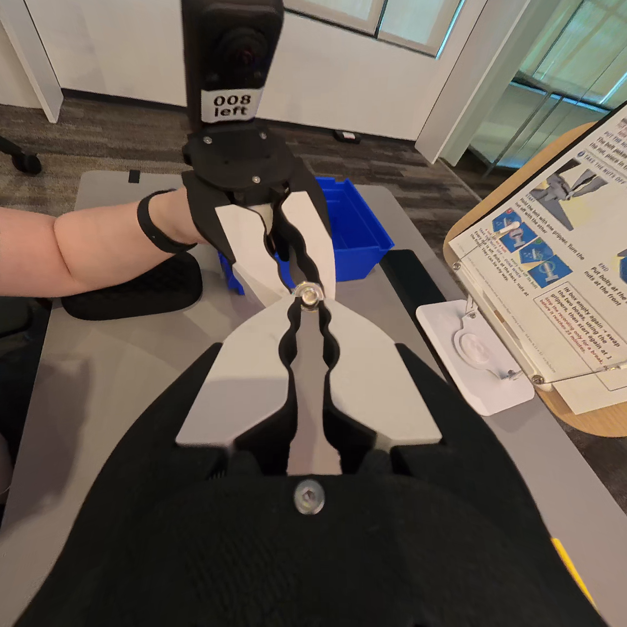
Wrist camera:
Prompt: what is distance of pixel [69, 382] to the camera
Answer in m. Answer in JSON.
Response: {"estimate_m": 0.327}

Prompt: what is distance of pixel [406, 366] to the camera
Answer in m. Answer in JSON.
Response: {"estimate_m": 0.086}

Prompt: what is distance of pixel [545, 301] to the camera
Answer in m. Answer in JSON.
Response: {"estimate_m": 0.341}

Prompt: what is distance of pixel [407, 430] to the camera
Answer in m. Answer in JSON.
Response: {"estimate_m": 0.067}

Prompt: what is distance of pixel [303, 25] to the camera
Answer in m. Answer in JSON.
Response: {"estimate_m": 2.019}

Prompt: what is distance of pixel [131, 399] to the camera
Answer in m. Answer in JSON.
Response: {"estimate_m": 0.333}

